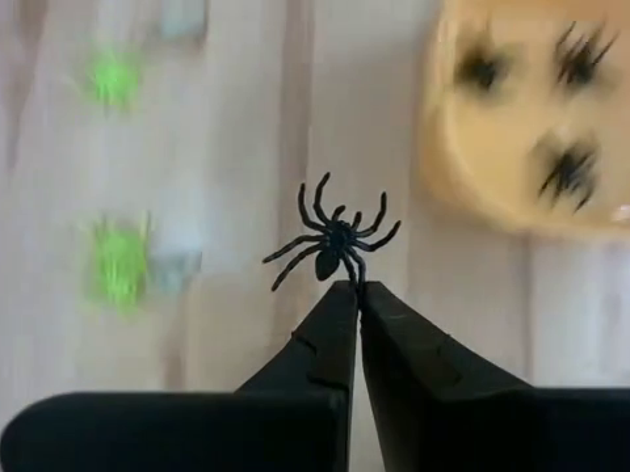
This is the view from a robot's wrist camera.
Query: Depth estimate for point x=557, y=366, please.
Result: 18 cm.
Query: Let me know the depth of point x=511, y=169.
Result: 18 cm.
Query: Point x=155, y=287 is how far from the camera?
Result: 17 cm.
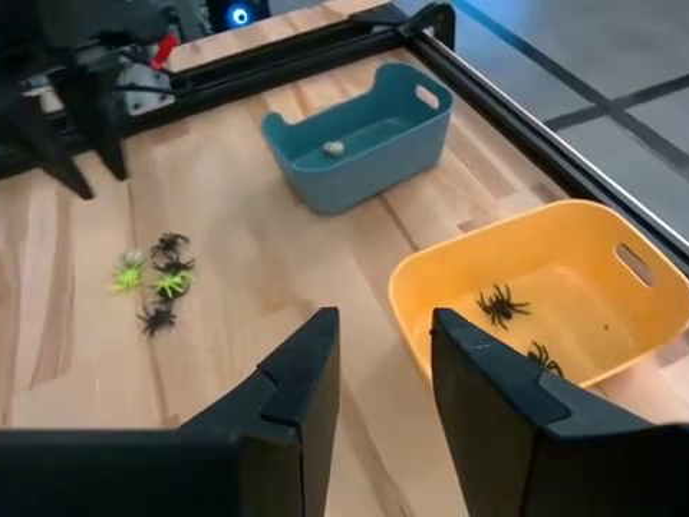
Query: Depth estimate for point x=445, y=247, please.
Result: 29 cm.
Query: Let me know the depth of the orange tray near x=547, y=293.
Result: 32 cm.
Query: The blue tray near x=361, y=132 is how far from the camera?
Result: 46 cm.
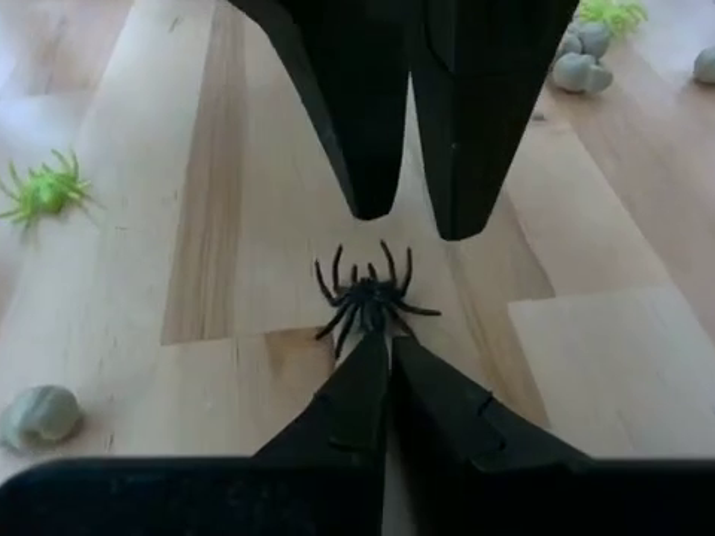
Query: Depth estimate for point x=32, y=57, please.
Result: 22 cm.
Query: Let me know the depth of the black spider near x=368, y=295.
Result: 12 cm.
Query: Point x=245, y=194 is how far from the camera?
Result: 15 cm.
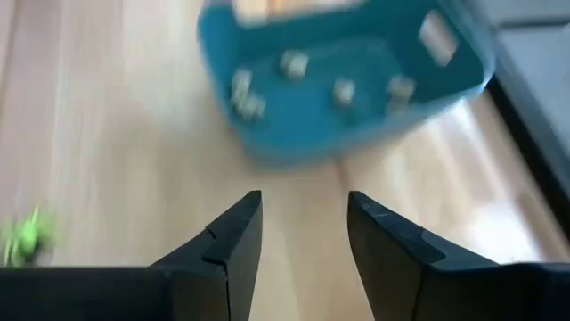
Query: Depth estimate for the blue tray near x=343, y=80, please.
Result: 22 cm.
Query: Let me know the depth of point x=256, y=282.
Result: 17 cm.
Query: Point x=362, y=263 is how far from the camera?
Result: 9 cm.
